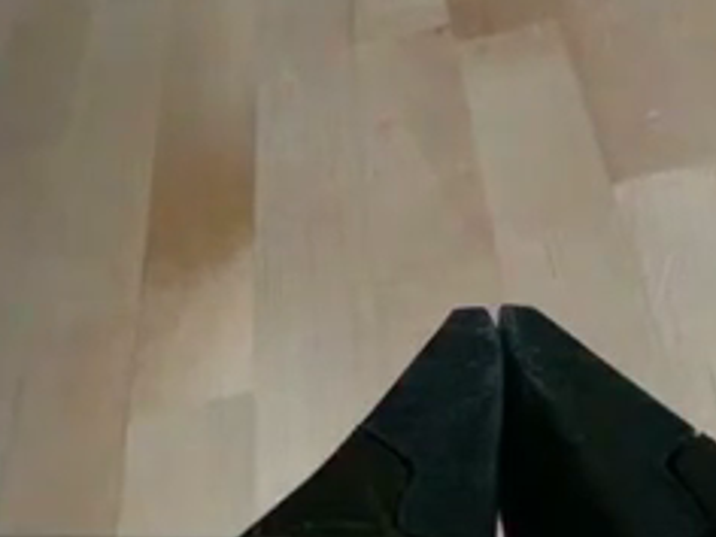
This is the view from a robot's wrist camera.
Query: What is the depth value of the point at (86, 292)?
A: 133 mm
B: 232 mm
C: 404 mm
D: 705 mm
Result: C
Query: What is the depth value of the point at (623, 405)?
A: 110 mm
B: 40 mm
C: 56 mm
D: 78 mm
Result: D
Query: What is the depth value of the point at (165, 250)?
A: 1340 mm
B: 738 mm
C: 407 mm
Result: C
